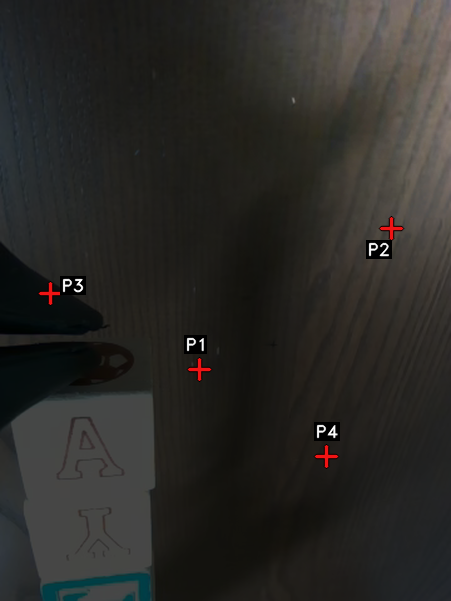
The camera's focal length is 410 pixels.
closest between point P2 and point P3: Point P3
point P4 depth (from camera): 32.0 centimetres
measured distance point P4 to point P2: 18.7 centimetres
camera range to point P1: 25.5 centimetres
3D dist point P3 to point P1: 19.2 centimetres
